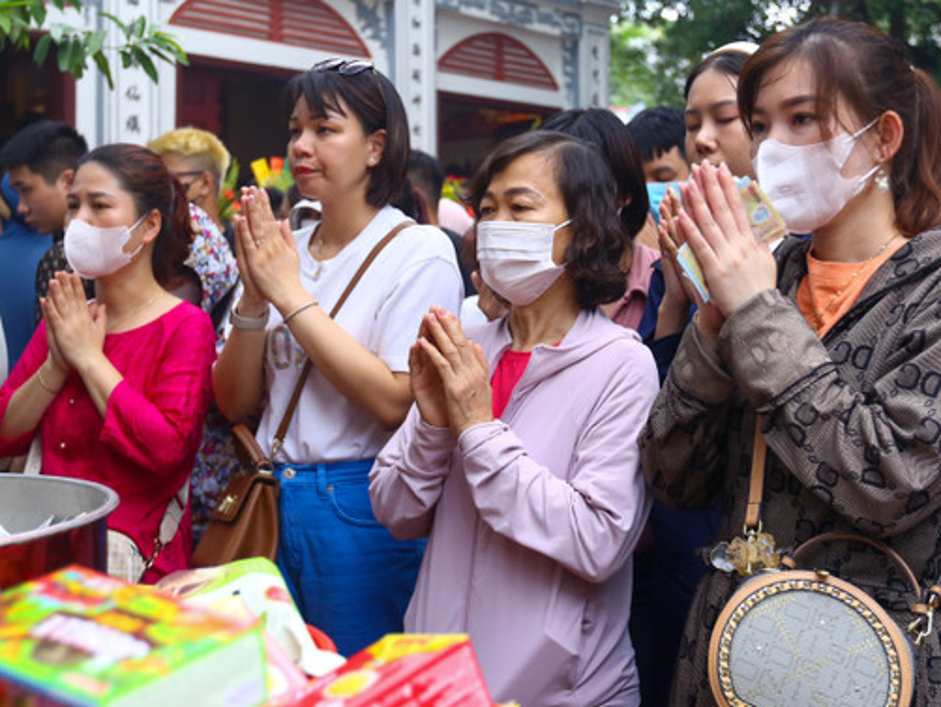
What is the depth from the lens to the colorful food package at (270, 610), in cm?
133.1
